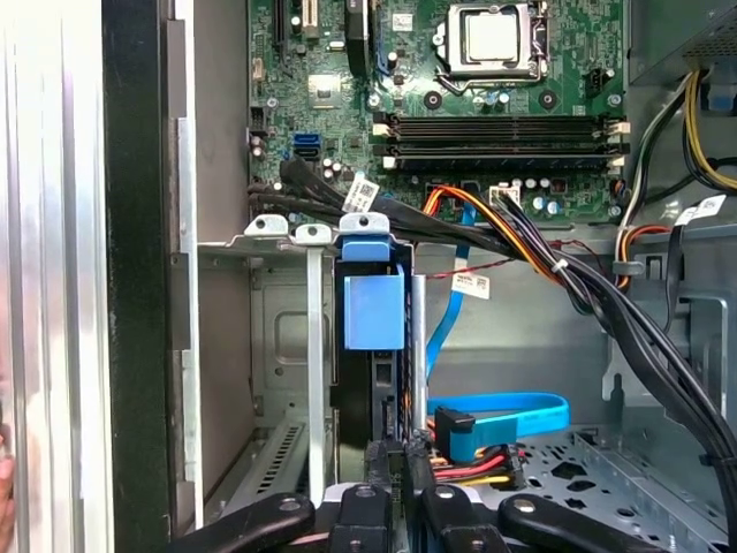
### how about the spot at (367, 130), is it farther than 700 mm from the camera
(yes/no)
no

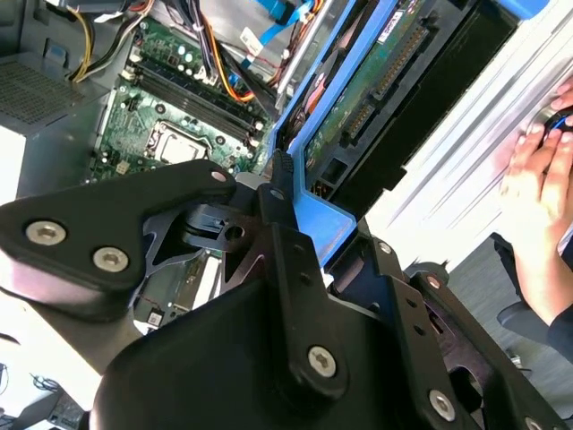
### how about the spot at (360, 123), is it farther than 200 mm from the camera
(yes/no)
no

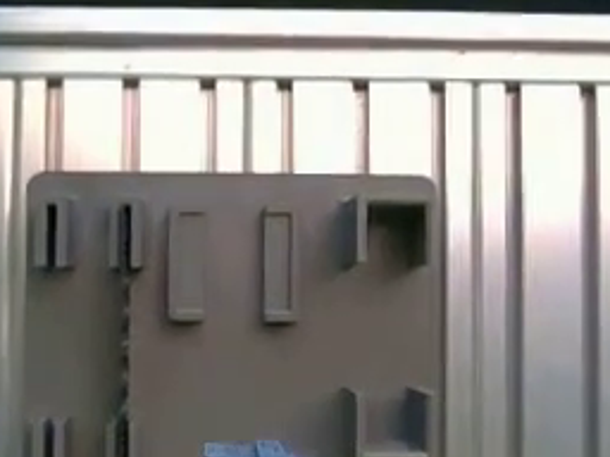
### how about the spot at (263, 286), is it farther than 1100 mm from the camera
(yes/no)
no

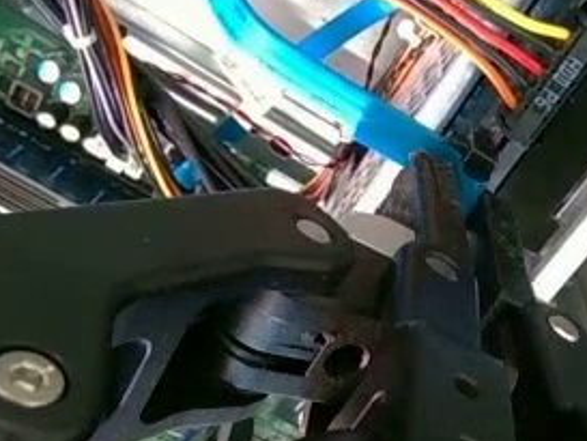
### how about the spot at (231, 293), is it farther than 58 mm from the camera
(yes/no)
yes

